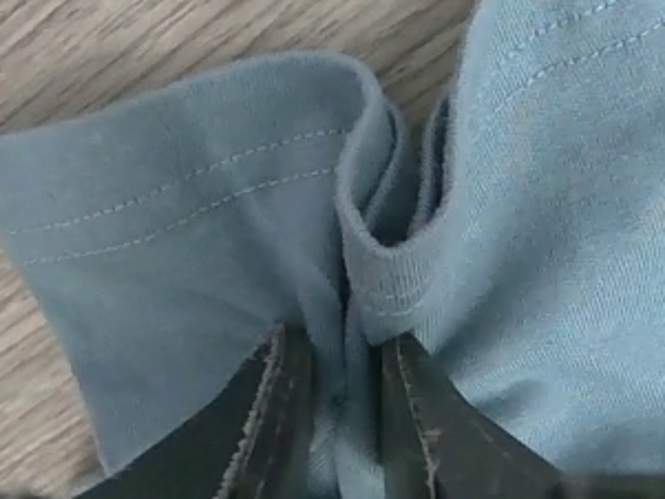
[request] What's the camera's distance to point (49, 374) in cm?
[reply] 15.9
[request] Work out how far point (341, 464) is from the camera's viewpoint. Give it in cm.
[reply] 15.1
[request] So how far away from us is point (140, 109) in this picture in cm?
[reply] 13.8
